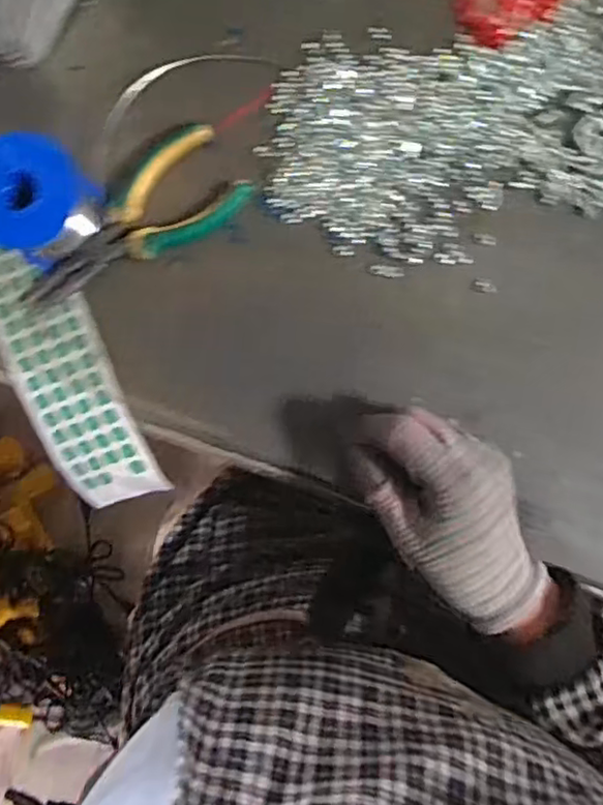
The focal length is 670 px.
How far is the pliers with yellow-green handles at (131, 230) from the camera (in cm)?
42.2
